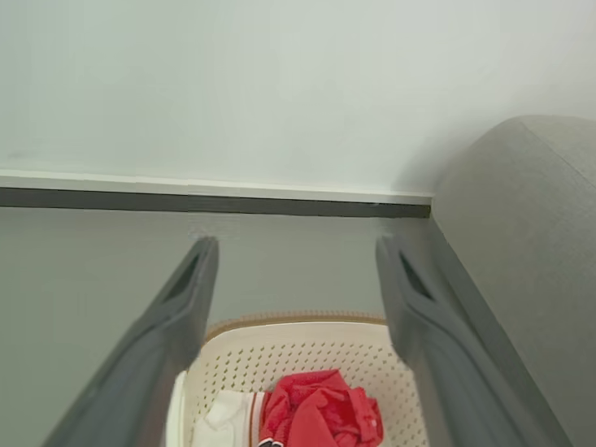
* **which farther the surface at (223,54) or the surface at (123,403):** The surface at (223,54).
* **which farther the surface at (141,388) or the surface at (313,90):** The surface at (313,90).
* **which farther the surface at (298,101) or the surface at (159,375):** The surface at (298,101).
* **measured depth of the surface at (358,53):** 61.8 centimeters.
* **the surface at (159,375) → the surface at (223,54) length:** 56.3 centimeters.
